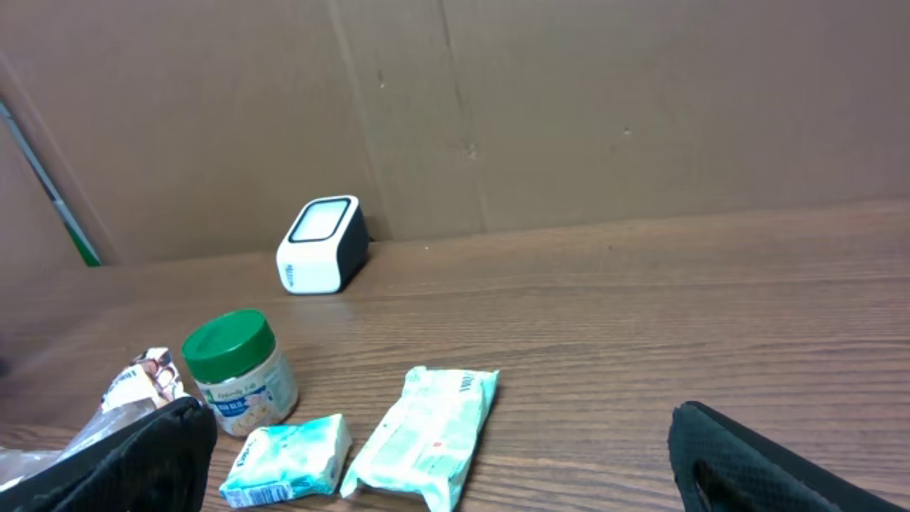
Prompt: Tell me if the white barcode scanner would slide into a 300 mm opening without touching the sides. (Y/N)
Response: Y.

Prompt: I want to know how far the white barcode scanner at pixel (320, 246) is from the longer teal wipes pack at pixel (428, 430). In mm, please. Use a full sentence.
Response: From the white barcode scanner to the longer teal wipes pack it is 319 mm.

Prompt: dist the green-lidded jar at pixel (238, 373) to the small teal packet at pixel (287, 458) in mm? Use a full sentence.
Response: Taking depth into account, the green-lidded jar and the small teal packet are 82 mm apart.

